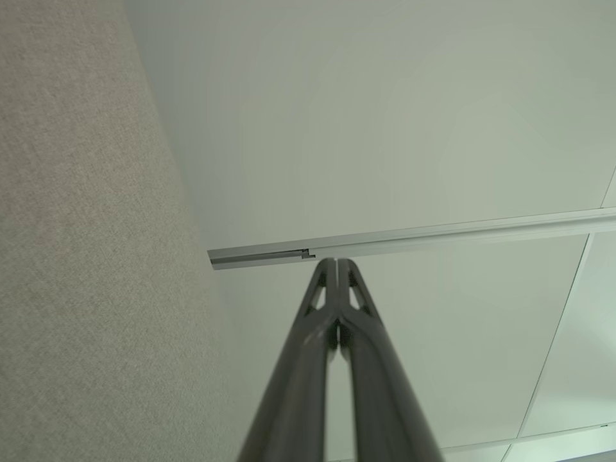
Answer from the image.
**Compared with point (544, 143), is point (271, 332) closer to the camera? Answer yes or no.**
no

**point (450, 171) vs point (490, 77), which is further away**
Point (450, 171).

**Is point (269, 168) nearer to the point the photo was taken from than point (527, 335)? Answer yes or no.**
yes

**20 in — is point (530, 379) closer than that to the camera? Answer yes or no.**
no

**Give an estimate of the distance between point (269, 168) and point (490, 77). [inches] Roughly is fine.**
The distance is about 19 in.

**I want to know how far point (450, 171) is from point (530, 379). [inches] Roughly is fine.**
Looks like 36 in.

